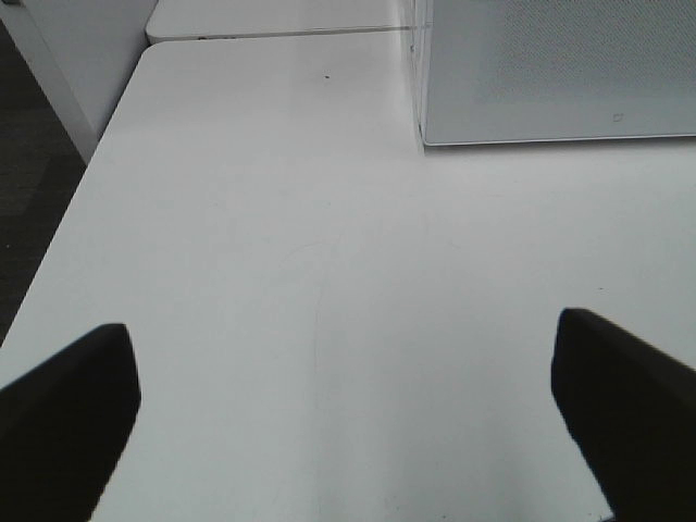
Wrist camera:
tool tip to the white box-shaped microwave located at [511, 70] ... 15.9 in.
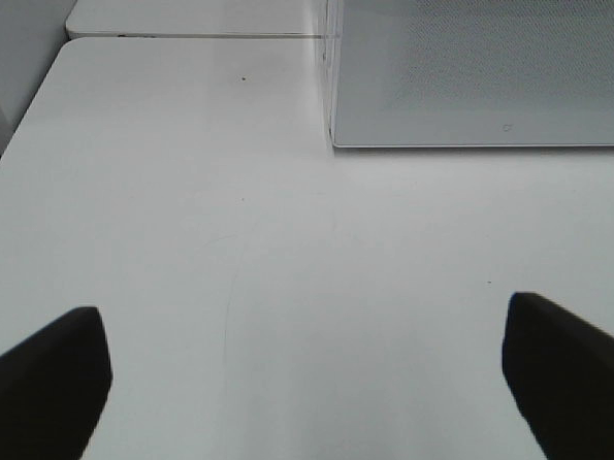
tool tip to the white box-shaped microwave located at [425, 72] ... 15.7 in.
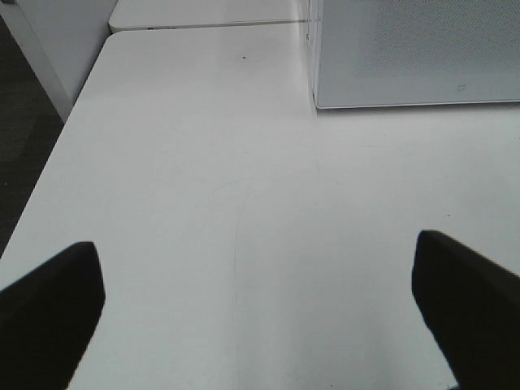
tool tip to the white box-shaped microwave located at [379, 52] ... 15.8 in.
